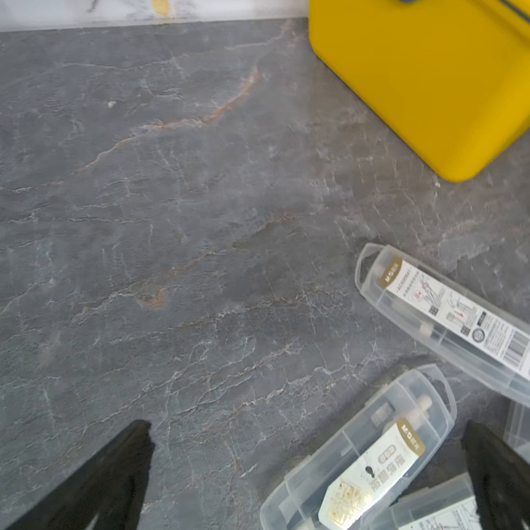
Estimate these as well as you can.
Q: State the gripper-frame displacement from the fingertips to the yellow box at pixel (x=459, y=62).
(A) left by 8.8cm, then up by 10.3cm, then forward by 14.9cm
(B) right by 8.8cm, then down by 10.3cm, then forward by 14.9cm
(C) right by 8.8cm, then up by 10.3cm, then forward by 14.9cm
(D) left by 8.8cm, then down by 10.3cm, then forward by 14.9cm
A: (C)
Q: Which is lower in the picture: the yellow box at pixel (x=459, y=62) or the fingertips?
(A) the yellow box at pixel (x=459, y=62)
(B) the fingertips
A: (B)
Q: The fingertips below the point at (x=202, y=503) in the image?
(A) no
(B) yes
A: (A)
